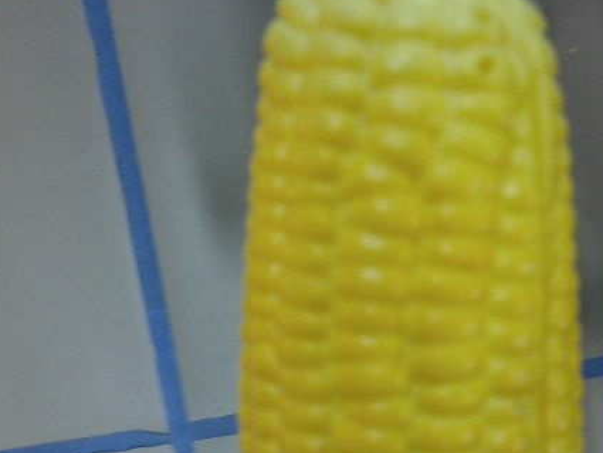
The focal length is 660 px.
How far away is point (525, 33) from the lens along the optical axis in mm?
96

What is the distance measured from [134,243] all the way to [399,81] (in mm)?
228

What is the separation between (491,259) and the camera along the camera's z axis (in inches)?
3.62

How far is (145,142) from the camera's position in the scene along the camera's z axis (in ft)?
0.95

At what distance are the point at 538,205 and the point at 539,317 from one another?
0.02m

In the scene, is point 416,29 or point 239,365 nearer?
point 416,29

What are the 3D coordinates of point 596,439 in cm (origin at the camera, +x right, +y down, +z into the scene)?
(14.4, 10.4, 31.1)

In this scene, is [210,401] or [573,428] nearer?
[573,428]

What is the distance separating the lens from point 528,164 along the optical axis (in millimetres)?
95

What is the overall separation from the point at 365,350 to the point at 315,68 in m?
0.04

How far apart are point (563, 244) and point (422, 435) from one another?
3.7 centimetres

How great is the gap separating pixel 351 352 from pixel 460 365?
0.051 feet

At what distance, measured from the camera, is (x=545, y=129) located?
9.7 centimetres

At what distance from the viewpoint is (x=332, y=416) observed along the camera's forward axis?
0.302 feet

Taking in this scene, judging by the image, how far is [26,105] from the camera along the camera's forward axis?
289mm

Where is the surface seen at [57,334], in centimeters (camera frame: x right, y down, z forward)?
(-11.1, 4.9, 30.4)

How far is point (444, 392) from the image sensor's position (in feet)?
0.30

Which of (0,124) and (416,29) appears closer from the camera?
(416,29)

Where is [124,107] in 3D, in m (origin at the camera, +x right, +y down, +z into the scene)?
(-0.076, -0.051, 0.288)

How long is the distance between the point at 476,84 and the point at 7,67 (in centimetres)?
25.0

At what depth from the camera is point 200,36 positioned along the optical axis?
0.28 meters
